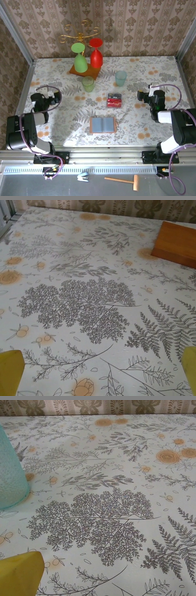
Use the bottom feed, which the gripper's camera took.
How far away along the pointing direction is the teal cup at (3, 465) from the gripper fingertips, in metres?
approx. 0.102 m
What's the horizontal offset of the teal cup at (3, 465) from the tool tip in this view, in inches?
left by 5.1 in
